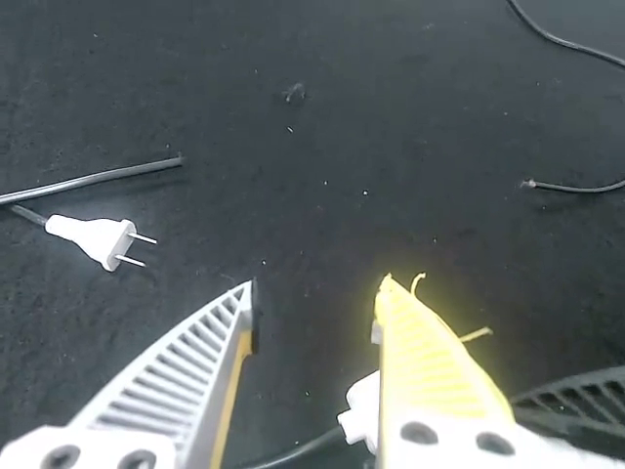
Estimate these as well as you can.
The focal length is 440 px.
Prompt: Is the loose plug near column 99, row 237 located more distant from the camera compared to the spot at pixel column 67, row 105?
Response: No.

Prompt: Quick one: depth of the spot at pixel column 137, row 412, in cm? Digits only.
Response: 8.2

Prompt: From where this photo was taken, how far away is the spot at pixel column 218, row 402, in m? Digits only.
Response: 0.093

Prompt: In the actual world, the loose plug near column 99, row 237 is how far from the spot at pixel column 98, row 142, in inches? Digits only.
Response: 3.1

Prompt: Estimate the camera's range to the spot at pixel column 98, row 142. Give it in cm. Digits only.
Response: 27.9

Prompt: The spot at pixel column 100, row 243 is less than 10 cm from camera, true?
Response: No.

